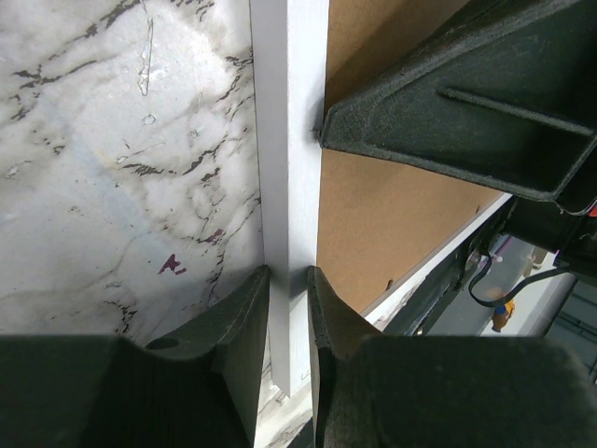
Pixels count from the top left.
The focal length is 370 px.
- Need depth of pixel (145, 144) from the camera. Give it in m. Answer in JSON.
- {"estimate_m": 0.094}
- Need depth of pixel (34, 201) from the camera. Give it in m. Answer in JSON.
- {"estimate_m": 0.081}
- Need depth of pixel (6, 203) from the camera. Give it in m. Answer in JSON.
- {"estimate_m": 0.078}
- Need depth of pixel (496, 211) from the camera. Give it in m. Answer in JSON.
- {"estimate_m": 0.373}
